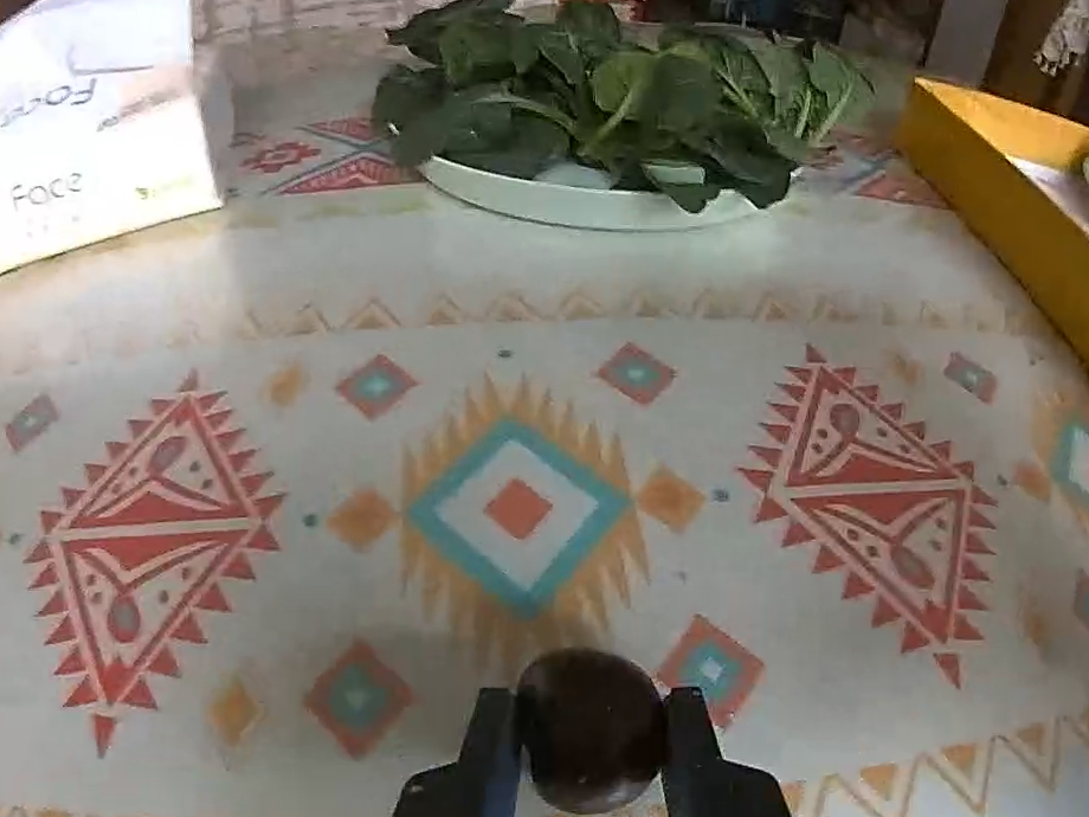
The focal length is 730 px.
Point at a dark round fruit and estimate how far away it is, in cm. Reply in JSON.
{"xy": [590, 742], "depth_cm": 11.4}
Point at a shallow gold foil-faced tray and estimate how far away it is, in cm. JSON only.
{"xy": [1067, 268], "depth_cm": 22.9}
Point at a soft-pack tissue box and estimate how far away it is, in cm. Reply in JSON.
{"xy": [73, 136], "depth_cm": 19.1}
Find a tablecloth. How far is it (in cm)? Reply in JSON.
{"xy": [143, 384], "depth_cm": 18.4}
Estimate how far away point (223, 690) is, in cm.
13.2
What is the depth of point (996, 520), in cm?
17.8
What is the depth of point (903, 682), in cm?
14.7
